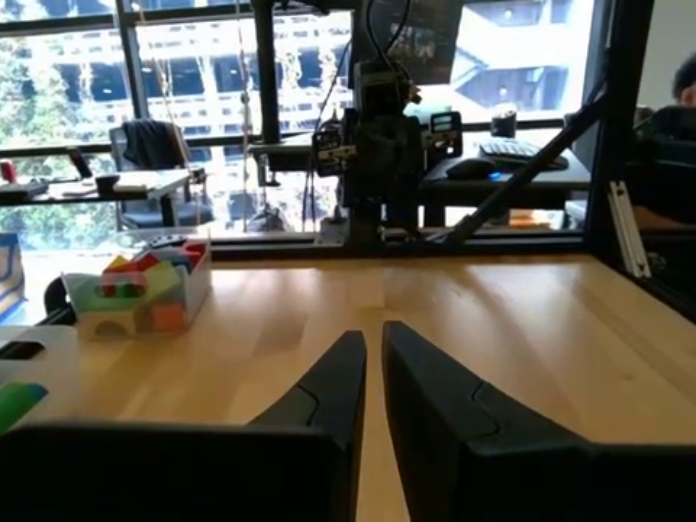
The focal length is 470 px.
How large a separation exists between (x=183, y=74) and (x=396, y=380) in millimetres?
3688

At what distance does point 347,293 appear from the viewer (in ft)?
2.054

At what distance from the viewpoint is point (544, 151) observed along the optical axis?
713 mm

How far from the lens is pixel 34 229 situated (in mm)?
3125

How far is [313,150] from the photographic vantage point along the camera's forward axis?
58.0cm

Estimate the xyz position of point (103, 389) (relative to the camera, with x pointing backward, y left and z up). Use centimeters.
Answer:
(-42.3, 23.1, -12.1)

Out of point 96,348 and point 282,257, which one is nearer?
point 96,348

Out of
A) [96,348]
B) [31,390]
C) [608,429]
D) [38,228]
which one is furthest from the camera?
[38,228]

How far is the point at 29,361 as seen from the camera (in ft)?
1.235

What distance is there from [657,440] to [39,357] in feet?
1.598

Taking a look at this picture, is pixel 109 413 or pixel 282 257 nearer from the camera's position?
pixel 109 413

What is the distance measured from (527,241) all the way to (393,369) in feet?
2.390

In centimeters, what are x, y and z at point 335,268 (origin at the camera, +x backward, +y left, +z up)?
(-72.0, 2.0, -1.2)

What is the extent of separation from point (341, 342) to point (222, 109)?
142.15 inches

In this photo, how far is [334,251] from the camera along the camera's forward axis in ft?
2.512

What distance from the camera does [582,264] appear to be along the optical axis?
0.704 meters

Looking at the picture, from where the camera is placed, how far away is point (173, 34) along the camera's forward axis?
10.587 feet

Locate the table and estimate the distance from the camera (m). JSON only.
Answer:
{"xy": [469, 334], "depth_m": 0.512}
